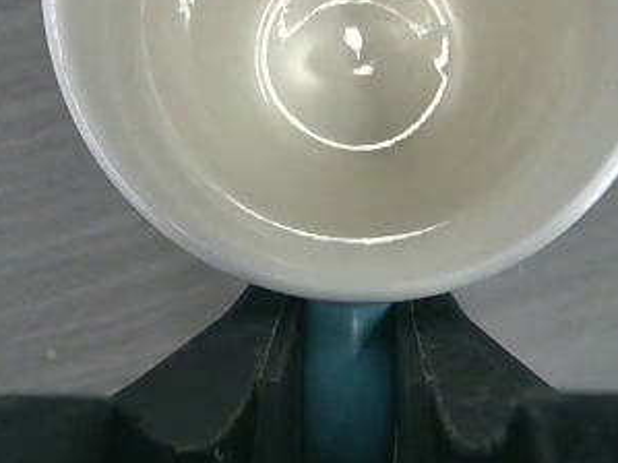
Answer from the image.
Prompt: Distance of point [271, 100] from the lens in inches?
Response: 5.6 inches

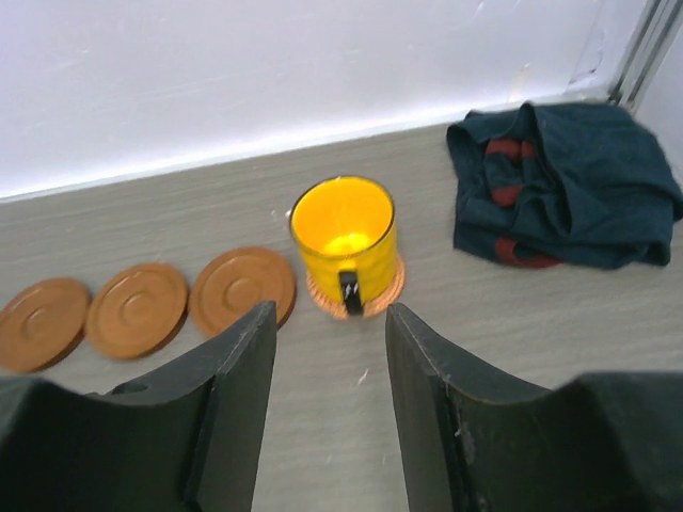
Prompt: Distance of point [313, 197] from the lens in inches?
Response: 14.6 inches

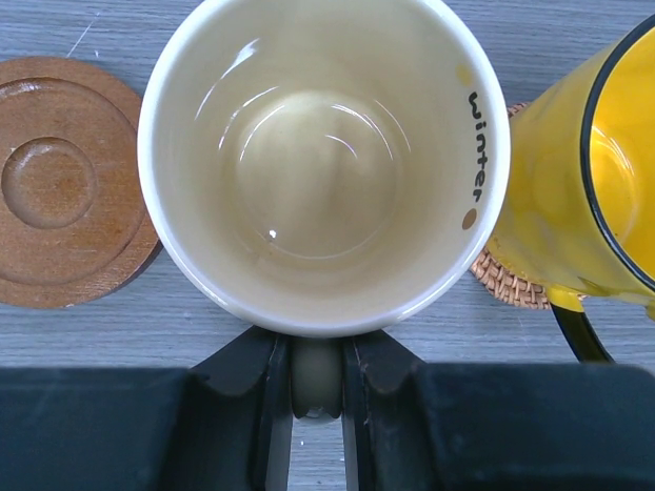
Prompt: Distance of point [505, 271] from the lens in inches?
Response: 7.7 inches

